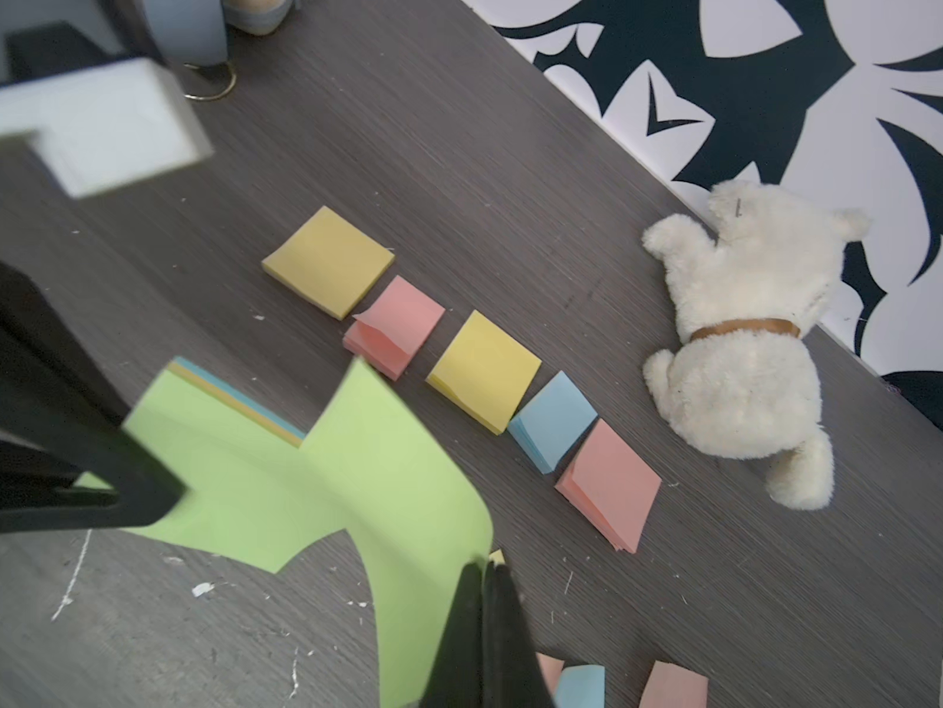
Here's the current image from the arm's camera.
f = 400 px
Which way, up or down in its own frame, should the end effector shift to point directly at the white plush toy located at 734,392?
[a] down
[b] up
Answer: [a] down
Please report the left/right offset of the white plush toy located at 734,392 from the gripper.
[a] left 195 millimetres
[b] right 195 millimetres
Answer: [b] right 195 millimetres
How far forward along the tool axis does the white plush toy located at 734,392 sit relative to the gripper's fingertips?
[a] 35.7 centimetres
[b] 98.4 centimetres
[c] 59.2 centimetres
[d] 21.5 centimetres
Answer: [d] 21.5 centimetres
